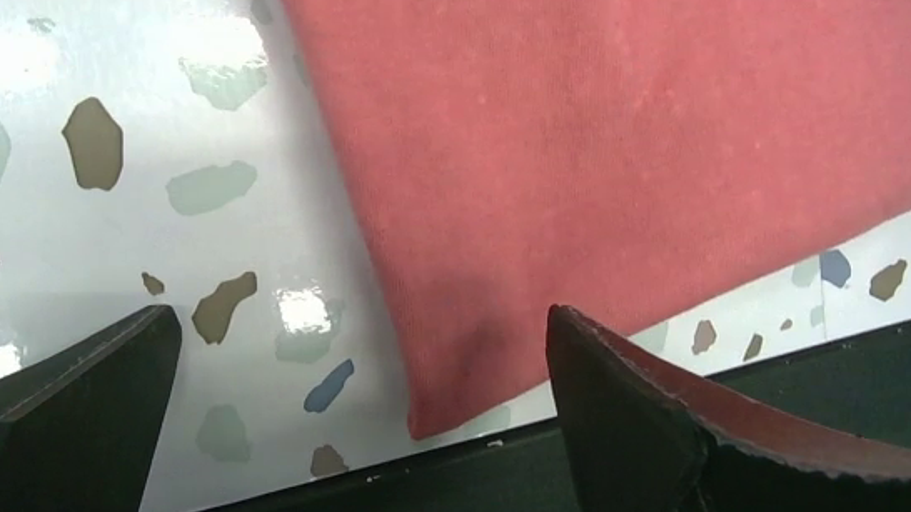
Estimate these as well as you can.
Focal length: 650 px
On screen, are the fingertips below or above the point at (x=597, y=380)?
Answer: Above
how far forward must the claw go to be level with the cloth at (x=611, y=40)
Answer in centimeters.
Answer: 6.8 cm
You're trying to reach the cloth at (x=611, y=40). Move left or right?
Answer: Right
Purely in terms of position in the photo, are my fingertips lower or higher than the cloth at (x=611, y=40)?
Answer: Lower
